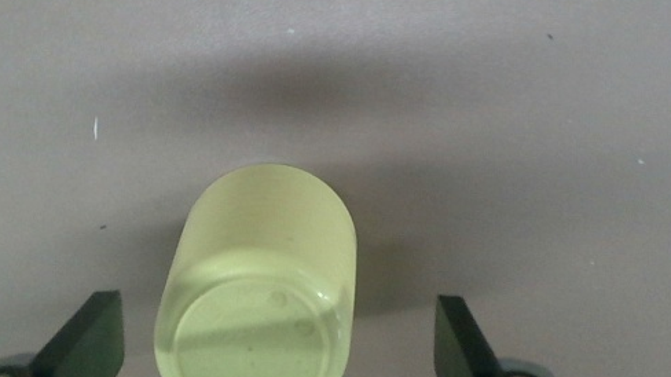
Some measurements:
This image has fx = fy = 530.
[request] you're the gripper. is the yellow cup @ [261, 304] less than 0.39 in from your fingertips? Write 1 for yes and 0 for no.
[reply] 0
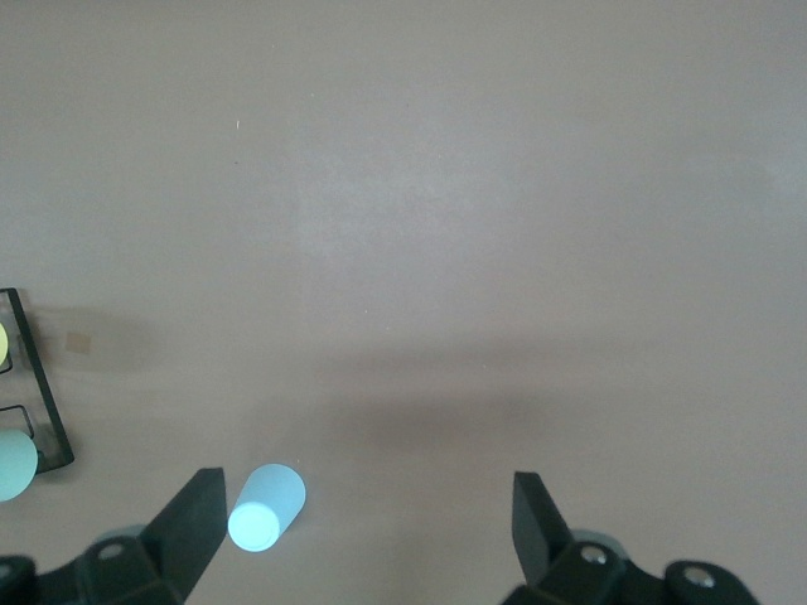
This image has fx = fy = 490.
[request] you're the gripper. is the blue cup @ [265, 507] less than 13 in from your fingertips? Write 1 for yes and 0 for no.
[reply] 0
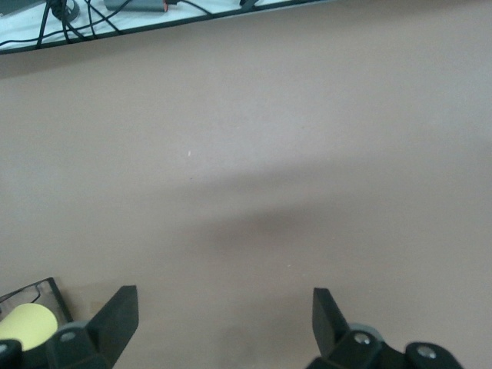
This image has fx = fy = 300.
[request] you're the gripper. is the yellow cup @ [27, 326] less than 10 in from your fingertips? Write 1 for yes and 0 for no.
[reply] 0
